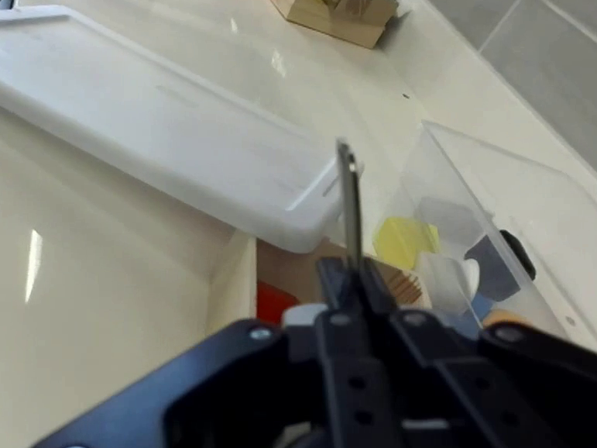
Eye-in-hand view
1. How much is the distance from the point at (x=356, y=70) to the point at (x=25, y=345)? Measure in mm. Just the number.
706
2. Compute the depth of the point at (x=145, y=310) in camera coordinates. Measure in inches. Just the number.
13.1
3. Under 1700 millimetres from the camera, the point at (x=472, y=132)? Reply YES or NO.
YES
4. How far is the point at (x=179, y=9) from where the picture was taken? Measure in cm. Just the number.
70.5
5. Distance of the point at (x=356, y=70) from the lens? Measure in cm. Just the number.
87.8
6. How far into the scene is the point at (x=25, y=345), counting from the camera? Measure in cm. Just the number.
27.8
